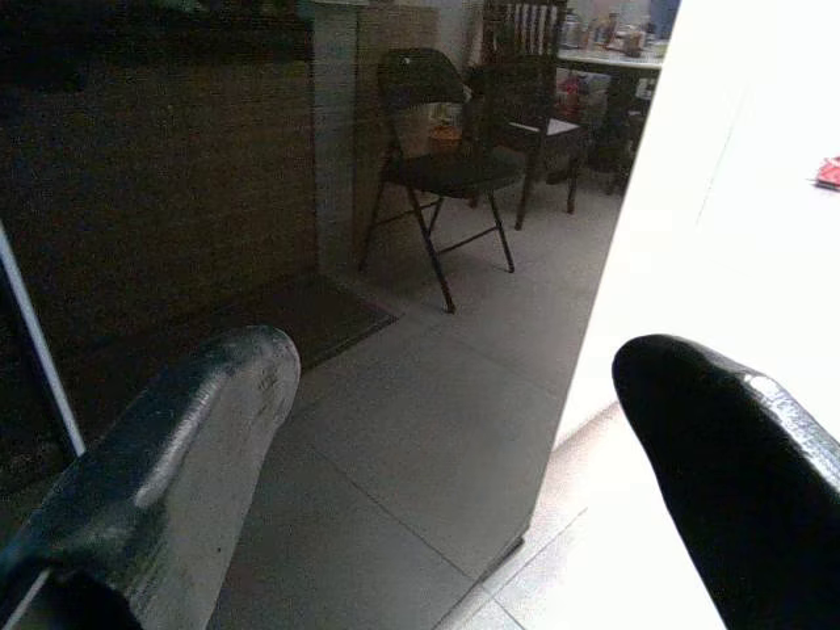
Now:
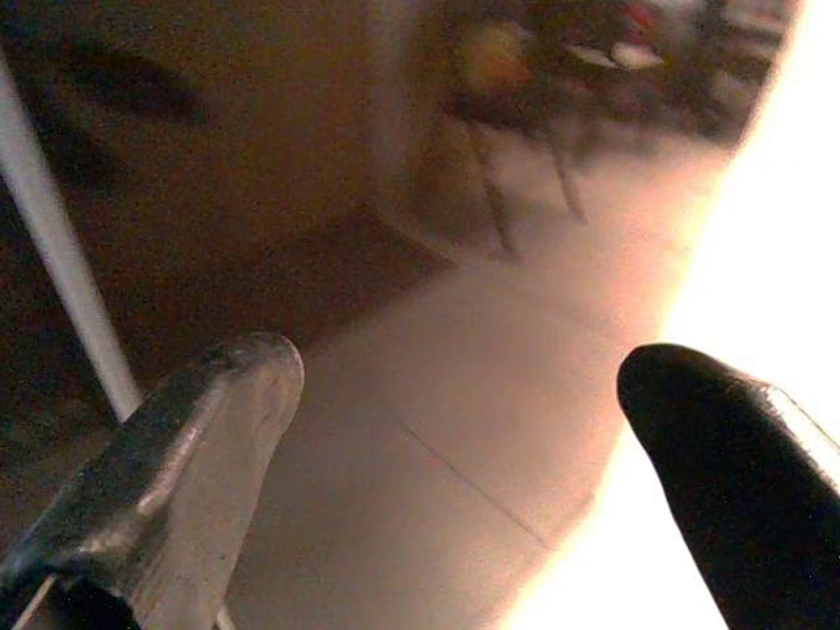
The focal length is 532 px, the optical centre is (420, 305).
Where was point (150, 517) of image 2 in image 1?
on the gripper
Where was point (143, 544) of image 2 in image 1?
on the gripper
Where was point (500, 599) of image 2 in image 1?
out of view
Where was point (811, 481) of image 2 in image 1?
on the gripper
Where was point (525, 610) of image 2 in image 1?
out of view
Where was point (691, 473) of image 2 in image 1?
on the gripper
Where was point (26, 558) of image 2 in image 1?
on the gripper
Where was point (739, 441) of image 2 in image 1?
on the gripper
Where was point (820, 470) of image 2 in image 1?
on the gripper
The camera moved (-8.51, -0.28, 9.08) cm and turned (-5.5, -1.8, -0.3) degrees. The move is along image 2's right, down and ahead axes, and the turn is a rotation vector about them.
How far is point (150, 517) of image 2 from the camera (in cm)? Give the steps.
In image 1: it moves with the camera, so can't triangulate
Depth ≈ 5.7 cm
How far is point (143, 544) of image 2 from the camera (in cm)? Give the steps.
In image 1: it moves with the camera, so can't triangulate
Depth ≈ 5.6 cm
